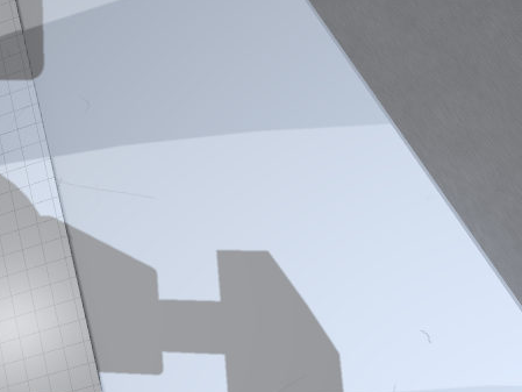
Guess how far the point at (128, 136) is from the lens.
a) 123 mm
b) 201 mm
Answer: b
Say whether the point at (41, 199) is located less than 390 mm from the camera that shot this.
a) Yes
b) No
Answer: a
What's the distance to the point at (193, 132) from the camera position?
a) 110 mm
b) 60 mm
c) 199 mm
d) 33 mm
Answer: c
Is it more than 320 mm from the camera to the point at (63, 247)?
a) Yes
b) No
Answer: b
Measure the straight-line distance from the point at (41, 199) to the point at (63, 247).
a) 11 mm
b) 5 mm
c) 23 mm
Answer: c
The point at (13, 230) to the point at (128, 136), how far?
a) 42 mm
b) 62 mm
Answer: b
